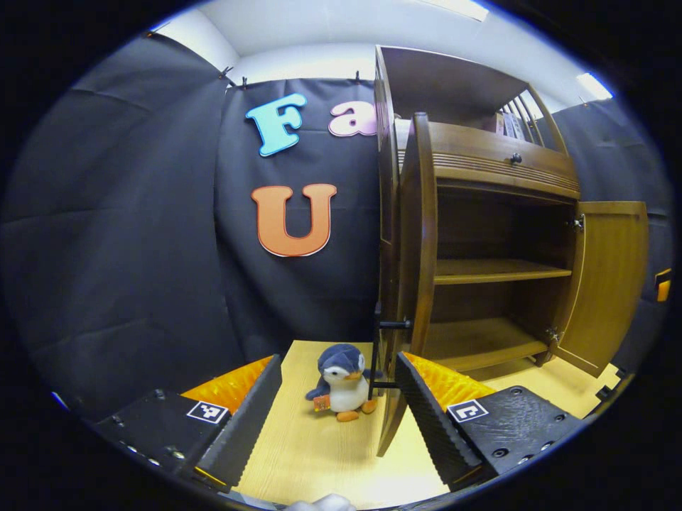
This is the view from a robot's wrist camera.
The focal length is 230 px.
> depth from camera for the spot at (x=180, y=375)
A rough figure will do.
approximately 48 centimetres
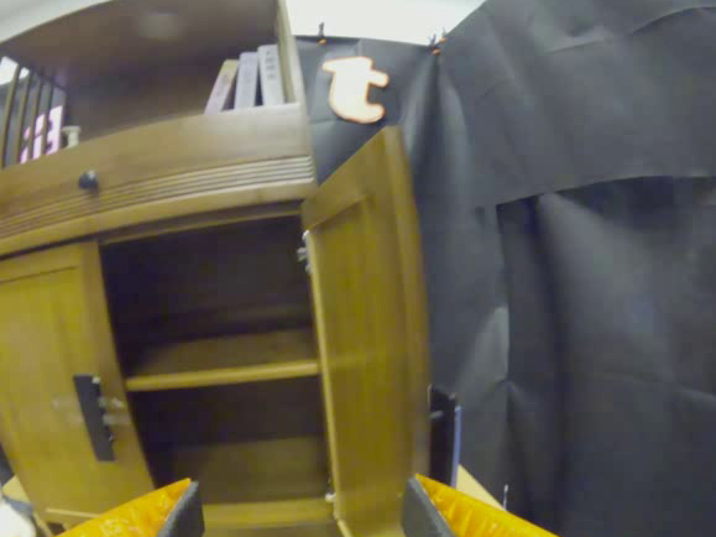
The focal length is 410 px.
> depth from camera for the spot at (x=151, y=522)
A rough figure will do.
approximately 9 centimetres
